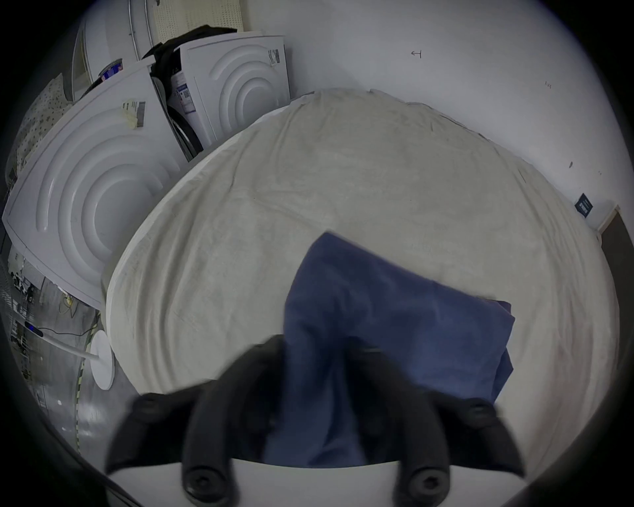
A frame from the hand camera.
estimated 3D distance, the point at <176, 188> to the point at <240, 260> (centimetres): 26
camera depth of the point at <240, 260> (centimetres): 22
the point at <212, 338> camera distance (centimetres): 18
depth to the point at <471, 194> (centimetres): 27
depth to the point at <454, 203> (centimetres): 25
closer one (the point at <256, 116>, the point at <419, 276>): point at <419, 276>
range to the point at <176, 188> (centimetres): 31
